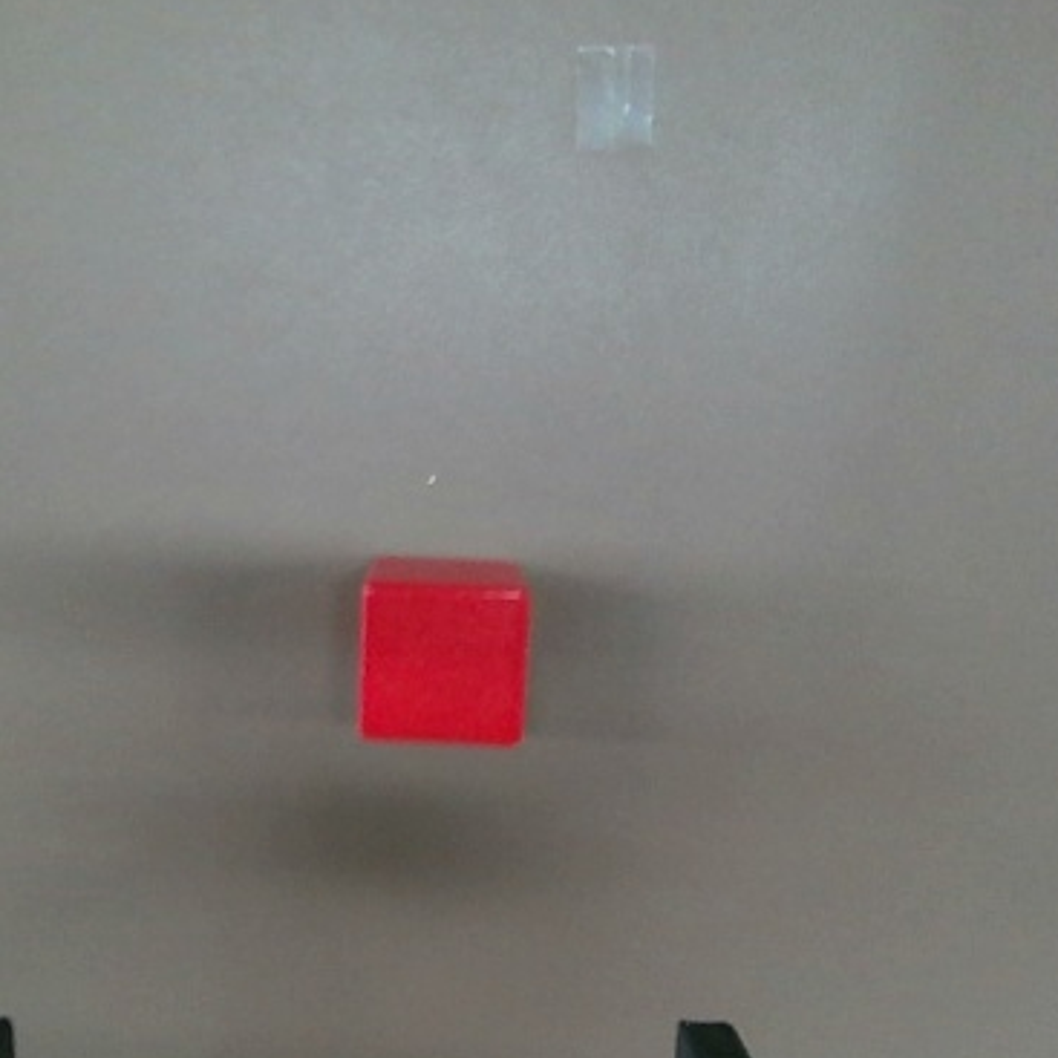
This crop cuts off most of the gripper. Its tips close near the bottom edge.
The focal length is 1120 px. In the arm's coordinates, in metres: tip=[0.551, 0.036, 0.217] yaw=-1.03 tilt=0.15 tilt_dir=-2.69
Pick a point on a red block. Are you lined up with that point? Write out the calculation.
Red block: pixel (445, 627)
Spot straight below the gripper: (390, 693)
Gap right in the image ≈ 0.017 m
Gap up in the image ≈ 0.020 m
Image right, in the arm's axes = (cos(yaw), sin(yaw)) = (cos(-1.03), sin(-1.03)) = (0.515, -0.857)
Image up, in the arm's axes = (-sin(yaw), cos(yaw)) = (0.857, 0.515)
Move = gap right × image right + gap up × image up = 0.017 × (0.515, -0.857) + 0.020 × (0.857, 0.515) = (0.026, -0.004) m
Goal = tip + move = (0.551, 0.036) + (0.026, -0.004) = (0.577, 0.032) m
Length of the move = √(0.026² + (-0.004)²) = 0.026 m
Lined up (within 0.02 m)? 0.026 ≥ 0.02, so no
